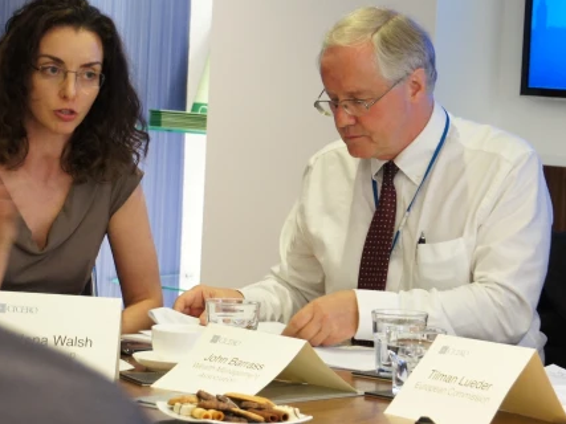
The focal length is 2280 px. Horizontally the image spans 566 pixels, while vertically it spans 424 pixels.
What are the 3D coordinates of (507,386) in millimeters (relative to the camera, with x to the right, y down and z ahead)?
(339, 264, 3461)

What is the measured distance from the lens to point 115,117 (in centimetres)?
583

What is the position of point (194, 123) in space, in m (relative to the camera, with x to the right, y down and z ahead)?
(-0.32, -0.32, 8.16)

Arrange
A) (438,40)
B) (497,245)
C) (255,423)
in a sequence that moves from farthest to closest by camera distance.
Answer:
(438,40) > (497,245) > (255,423)

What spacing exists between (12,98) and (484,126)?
117cm

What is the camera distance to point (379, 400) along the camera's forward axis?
384cm

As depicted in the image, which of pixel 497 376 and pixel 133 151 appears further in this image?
pixel 133 151

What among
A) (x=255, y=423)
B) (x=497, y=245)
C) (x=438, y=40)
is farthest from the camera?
(x=438, y=40)

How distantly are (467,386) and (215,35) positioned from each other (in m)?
4.22

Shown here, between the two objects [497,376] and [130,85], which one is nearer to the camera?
[497,376]

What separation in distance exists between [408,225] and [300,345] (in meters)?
1.61

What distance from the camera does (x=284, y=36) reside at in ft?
24.2

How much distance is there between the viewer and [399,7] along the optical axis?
274 inches

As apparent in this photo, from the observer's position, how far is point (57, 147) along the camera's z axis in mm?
5734

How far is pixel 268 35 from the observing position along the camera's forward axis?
24.4 ft

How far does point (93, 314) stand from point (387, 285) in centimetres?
161

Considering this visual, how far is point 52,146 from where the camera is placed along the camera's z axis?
18.8ft

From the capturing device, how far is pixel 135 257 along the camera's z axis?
18.8 feet

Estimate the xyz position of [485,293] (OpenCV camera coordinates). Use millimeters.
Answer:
(442, 177, 4977)

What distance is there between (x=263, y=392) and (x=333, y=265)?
1599mm

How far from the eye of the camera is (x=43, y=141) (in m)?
5.71

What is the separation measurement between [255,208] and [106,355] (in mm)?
3810

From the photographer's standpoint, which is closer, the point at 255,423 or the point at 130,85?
the point at 255,423
